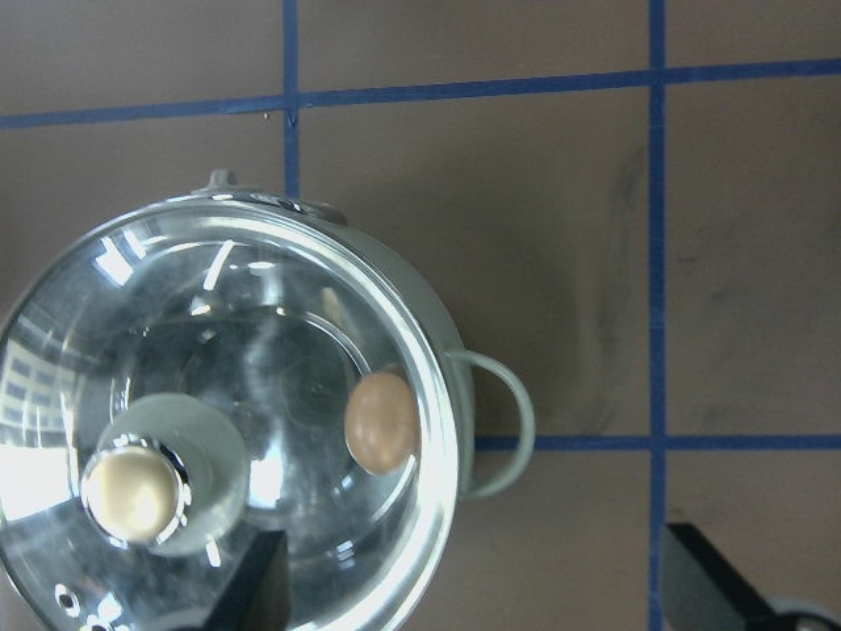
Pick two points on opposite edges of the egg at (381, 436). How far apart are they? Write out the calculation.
Real size ≈ 5.6 cm
Edges: (381, 372), (381, 473)
Apparent size = 473 − 372 = 101 px
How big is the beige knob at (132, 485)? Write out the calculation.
Real size ≈ 3.5 cm
Edges: (132, 446), (132, 542)
Apparent size = 542 − 446 = 96 px
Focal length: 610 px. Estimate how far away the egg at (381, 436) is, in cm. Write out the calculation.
Depth = focal length × real size ÷ apparent size = 610 × 5.6 ÷ 101 = 33.8 cm
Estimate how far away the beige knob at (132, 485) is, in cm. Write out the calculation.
Depth = focal length × real size ÷ apparent size = 610 × 3.5 ÷ 96 = 22.2 cm
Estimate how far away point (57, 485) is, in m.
0.315
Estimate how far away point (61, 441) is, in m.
0.317
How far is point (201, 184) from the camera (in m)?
0.425
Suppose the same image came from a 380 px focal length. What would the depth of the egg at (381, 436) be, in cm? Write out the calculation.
Depth = focal length × real size ÷ apparent size = 380 × 5.6 ÷ 101 = 21.1 cm
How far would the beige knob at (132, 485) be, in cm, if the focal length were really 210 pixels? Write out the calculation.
Depth = focal length × real size ÷ apparent size = 210 × 3.5 ÷ 96 = 7.7 cm
